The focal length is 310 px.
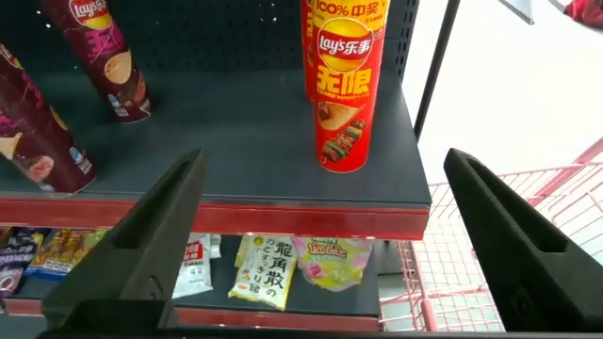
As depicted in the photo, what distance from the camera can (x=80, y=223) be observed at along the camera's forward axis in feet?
1.257

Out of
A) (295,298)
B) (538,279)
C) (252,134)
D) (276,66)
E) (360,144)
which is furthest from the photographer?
(295,298)

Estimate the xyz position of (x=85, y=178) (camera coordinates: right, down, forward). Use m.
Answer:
(-0.261, 0.011, 0.374)

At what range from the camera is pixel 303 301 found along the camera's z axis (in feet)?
2.245

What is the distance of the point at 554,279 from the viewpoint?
0.068 meters

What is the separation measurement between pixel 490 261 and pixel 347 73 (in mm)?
217

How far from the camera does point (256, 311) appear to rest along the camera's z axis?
0.677m

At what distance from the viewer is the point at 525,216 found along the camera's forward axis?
0.088 m

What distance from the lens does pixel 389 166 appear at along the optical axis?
38.0cm

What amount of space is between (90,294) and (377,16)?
25.5 centimetres

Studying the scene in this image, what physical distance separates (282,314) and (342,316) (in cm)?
13.1

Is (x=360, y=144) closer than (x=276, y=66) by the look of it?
Yes

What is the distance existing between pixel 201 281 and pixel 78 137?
0.409 metres

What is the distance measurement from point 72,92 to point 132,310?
0.640 meters

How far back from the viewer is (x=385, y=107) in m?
0.460

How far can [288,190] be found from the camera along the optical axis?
361 mm

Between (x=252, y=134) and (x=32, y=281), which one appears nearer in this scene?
(x=252, y=134)

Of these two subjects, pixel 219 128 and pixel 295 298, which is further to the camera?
pixel 295 298

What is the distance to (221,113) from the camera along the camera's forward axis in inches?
18.83

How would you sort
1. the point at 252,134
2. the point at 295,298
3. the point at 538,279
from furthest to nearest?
the point at 295,298, the point at 252,134, the point at 538,279

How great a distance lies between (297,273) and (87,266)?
2.280 feet

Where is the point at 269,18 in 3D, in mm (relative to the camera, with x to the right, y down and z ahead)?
(-48, -249, 503)

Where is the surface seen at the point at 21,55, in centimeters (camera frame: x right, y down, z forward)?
(-52.6, -21.8, 58.2)
